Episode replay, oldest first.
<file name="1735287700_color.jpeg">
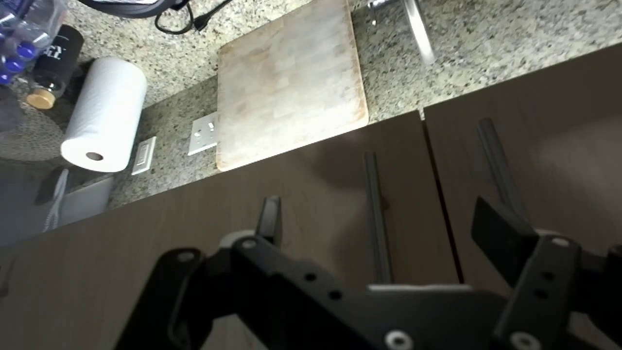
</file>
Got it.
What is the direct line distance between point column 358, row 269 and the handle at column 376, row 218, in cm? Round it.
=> 5
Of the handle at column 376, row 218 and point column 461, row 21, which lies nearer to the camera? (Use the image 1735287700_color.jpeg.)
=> handle at column 376, row 218
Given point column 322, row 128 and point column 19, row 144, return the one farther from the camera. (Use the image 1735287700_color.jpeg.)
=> point column 19, row 144
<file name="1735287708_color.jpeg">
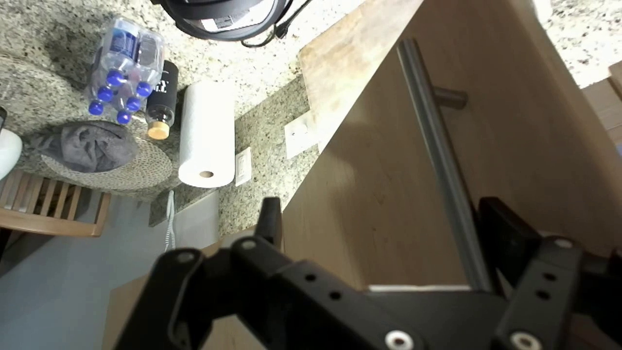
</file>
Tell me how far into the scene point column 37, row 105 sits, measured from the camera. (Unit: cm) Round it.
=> 93
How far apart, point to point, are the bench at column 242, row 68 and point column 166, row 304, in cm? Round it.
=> 105
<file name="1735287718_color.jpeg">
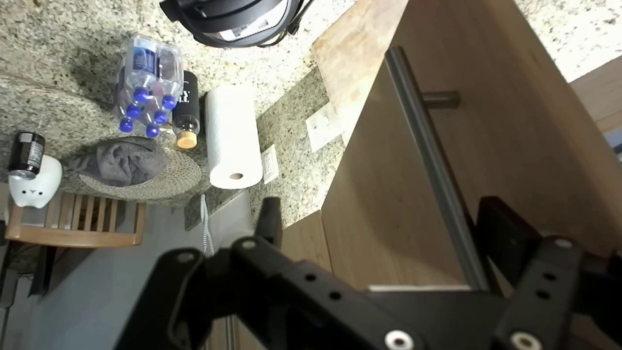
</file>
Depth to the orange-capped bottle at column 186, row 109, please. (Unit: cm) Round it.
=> 98
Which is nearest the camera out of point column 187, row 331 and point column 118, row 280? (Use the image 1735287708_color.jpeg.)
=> point column 187, row 331
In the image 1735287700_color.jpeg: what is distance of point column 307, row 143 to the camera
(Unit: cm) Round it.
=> 75
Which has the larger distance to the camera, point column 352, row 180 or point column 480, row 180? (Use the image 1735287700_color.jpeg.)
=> point column 352, row 180
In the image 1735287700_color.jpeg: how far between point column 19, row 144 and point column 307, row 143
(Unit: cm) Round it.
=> 102
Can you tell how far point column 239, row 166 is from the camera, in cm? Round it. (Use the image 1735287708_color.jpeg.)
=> 118
